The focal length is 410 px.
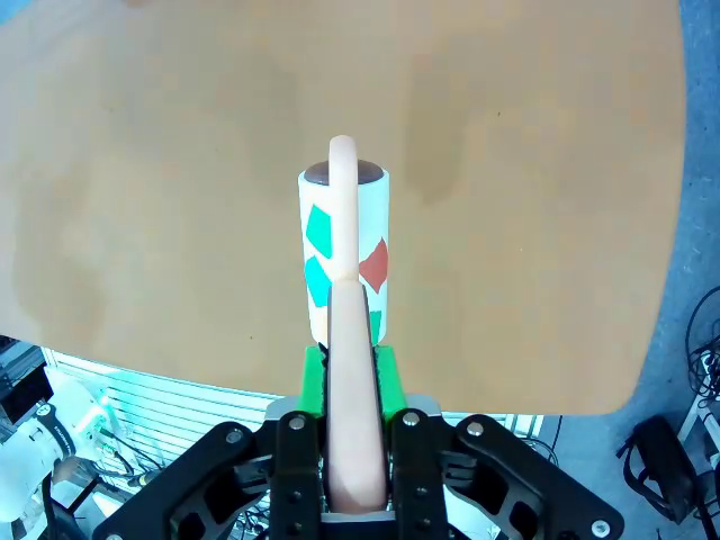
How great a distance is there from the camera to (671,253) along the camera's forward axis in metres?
0.355

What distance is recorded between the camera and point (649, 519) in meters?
1.768

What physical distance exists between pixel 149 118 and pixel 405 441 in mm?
440

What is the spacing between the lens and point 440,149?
13.85 inches

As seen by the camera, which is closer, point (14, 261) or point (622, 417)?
point (14, 261)

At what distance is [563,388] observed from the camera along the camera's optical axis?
429mm

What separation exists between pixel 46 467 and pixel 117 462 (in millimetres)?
196

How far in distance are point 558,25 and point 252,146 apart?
1.036 ft

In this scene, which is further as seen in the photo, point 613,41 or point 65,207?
point 65,207

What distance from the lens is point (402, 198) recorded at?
37.6cm

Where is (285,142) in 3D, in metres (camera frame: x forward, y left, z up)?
(0.376, 0.073, 0.131)

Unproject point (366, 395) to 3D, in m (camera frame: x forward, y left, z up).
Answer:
(0.126, -0.002, -0.037)

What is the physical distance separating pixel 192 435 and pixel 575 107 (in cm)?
79.8

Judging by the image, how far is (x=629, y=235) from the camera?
34.6 cm

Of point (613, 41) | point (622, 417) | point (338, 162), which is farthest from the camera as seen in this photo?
point (622, 417)

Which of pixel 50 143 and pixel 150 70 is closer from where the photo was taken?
pixel 150 70

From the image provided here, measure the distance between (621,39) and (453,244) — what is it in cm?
26.5

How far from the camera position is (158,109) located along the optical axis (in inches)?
15.15

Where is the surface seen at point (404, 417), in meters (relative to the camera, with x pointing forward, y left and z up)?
(0.115, -0.013, -0.041)

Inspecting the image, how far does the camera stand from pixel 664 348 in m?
1.385

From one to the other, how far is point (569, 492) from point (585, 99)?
343mm

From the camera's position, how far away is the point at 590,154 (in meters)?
0.325

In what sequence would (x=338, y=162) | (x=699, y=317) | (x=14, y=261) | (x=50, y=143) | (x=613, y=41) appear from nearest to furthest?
1. (x=338, y=162)
2. (x=613, y=41)
3. (x=50, y=143)
4. (x=14, y=261)
5. (x=699, y=317)
